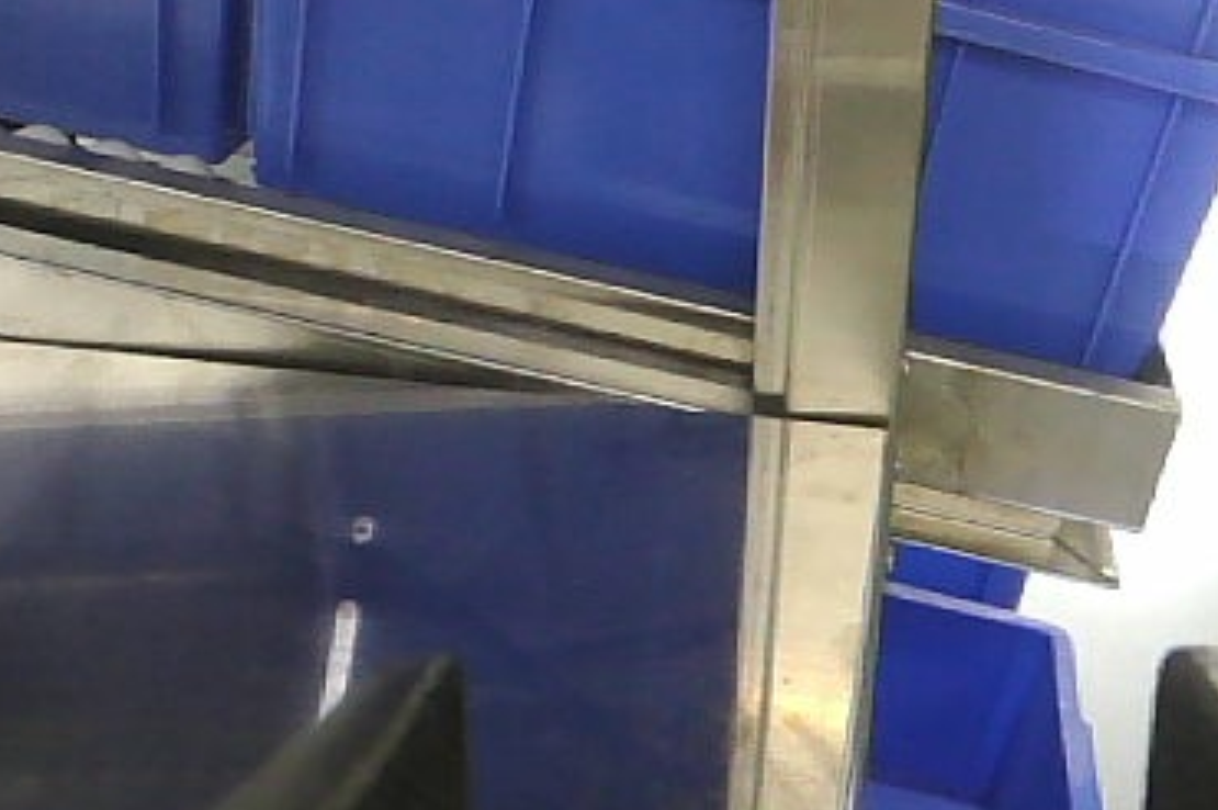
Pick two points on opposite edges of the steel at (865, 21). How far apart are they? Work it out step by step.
Real span ~ 6.1 cm
Edges: (775, 16), (930, 26)
Apparent span = sqrt((930 - 775)**2 + (26 - 16)**2) = 155 px
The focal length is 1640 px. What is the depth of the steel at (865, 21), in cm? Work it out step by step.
Depth = focal length * real span / apparent span = 1640 * 6.1 / 155 = 64.5 cm
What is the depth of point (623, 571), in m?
0.598
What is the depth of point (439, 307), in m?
0.762
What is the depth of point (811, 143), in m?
0.664
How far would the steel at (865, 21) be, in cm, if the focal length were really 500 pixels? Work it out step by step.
Depth = focal length * real span / apparent span = 500 * 6.1 / 155 = 19.7 cm
